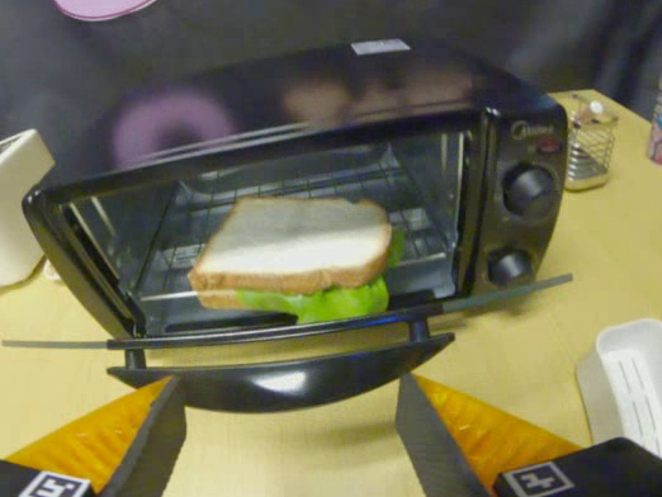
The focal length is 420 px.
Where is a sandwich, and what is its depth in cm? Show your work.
Position in the image: (298, 252)
Opposite edges: (197, 258), (392, 261)
Apparent size = √((392 - 197)² + (261 - 258)²) = 195 px
Real size ≈ 12.7 cm
Depth = focal length × real size / apparent size = 420 × 12.7 / 195 = 27.4 cm
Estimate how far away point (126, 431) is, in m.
0.100
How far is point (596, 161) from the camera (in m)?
0.395
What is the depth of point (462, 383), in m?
0.267
